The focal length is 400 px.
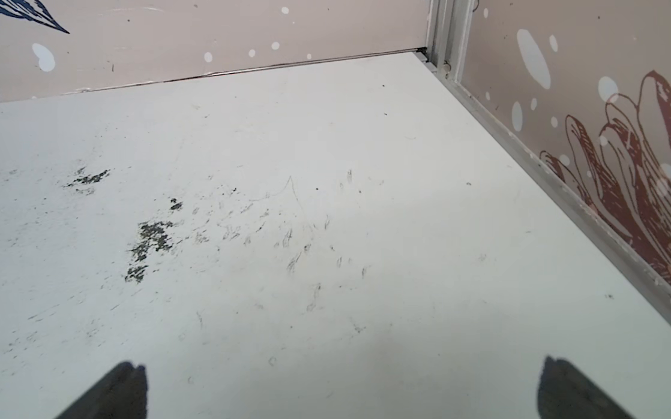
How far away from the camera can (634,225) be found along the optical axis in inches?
12.35

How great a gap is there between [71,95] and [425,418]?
0.421 metres

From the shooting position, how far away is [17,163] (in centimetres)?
32.9

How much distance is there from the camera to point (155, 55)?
0.441 metres

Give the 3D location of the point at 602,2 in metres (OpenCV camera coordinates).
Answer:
(0.202, -0.147, 0.282)

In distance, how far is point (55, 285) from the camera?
0.252 meters

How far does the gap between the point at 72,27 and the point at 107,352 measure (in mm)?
342

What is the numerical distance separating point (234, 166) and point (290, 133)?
0.060 metres

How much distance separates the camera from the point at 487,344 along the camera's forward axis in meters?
0.226

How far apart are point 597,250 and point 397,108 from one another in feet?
0.655

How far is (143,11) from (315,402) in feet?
1.314

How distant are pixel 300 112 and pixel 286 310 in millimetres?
198

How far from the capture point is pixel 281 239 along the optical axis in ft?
0.902

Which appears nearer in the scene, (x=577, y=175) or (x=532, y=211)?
(x=532, y=211)

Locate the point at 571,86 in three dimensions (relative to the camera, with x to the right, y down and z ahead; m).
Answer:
(0.204, -0.101, 0.335)

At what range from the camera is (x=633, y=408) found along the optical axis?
203mm

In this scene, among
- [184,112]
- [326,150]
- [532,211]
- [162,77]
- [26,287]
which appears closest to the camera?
[26,287]

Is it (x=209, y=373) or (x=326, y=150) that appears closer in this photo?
(x=209, y=373)

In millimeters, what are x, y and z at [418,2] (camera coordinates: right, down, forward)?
(104, -243, 472)

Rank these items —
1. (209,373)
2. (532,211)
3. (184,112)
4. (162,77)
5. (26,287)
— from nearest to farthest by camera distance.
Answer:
(209,373) < (26,287) < (532,211) < (184,112) < (162,77)

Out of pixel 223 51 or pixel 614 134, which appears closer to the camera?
pixel 614 134

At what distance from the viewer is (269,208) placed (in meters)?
0.295

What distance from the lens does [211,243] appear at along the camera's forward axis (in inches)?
10.76
